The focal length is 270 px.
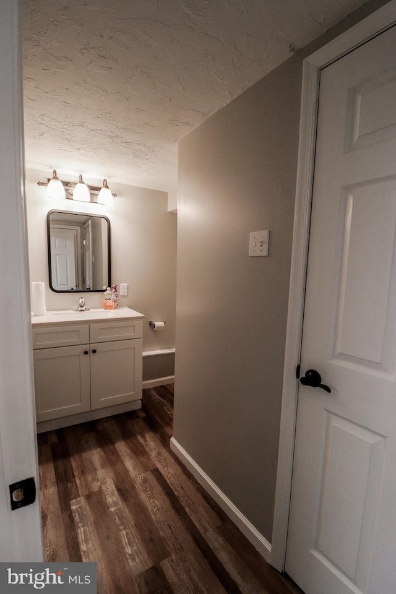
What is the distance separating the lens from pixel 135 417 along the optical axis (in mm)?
2488

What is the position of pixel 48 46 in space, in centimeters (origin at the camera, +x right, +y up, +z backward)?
(-58, 97, -103)

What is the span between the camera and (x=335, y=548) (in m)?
1.00

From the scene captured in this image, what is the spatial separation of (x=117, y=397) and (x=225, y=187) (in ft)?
6.71

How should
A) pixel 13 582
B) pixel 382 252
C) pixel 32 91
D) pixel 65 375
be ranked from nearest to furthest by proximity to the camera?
pixel 13 582, pixel 382 252, pixel 32 91, pixel 65 375

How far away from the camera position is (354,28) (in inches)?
33.4

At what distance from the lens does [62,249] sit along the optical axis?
2.53 metres

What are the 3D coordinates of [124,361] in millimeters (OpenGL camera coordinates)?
(-682, -601, -2482)

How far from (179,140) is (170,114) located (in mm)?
316

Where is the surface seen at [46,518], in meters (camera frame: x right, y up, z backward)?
(-0.82, -1.20, -1.45)

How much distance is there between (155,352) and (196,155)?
2163 millimetres

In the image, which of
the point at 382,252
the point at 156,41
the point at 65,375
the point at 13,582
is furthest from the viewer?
the point at 65,375

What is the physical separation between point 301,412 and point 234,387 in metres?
0.40

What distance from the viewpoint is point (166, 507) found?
1537 millimetres

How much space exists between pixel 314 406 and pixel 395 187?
814 millimetres

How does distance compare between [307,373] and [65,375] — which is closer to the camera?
[307,373]

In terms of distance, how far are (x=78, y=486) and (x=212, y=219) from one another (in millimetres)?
1841

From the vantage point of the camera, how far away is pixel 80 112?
1.48 metres

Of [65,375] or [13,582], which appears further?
[65,375]

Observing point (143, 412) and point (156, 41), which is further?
point (143, 412)

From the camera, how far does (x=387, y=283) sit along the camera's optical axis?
83 cm

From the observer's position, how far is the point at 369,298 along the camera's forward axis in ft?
2.87

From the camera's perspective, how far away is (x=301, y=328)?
1080mm
